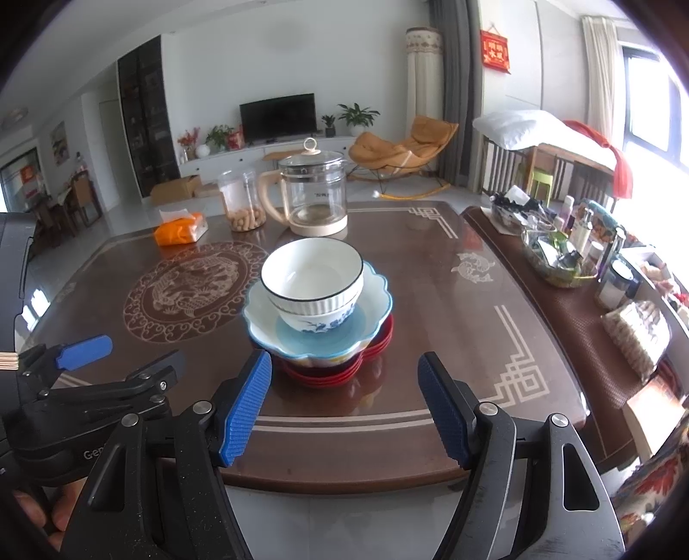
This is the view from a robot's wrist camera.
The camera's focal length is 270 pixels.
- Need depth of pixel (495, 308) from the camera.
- 396 millimeters
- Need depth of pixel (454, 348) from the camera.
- 343 millimeters
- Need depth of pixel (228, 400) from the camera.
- 87 millimeters
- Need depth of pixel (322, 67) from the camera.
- 2190 millimeters
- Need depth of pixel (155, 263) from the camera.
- 572 millimeters
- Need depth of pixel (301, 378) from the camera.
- 266 millimeters
